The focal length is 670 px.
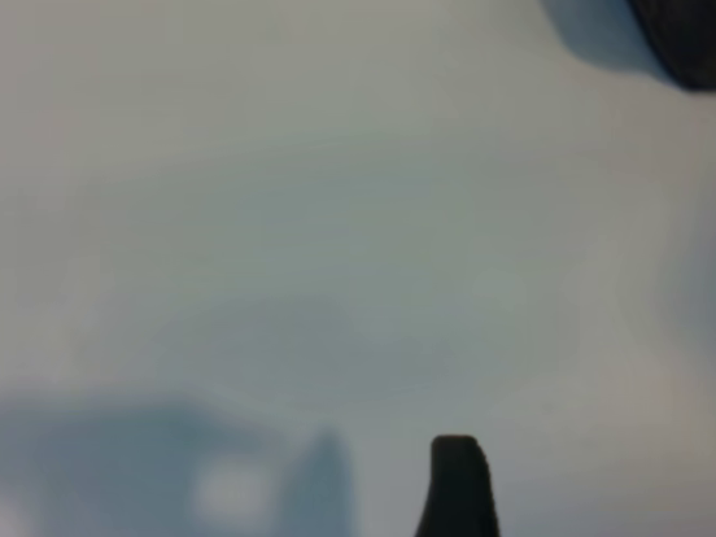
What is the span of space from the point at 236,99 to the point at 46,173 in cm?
7.8

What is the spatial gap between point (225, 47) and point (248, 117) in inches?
1.38

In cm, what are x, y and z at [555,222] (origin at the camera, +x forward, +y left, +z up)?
(25.2, -7.4, 1.7)

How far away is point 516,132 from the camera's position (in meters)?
0.265

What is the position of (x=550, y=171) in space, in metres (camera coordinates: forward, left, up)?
(0.259, -0.075, 0.037)

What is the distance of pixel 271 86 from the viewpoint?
0.270 m

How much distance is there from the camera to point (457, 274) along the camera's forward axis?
0.245m

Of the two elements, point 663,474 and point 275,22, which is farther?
point 275,22

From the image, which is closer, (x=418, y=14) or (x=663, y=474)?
(x=663, y=474)

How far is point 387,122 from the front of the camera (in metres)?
0.265

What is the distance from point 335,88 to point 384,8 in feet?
0.147

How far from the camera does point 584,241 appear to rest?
250 mm

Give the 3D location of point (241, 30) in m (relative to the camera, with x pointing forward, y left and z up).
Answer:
(0.279, 0.048, 0.099)

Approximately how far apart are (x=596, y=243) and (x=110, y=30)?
0.213 meters

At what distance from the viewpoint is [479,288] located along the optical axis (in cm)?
24.4

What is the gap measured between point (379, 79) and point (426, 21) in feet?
0.116

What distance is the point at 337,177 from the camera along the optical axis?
10.14 inches

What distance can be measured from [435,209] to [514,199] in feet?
0.101

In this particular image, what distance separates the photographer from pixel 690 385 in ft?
0.768

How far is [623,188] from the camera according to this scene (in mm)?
258
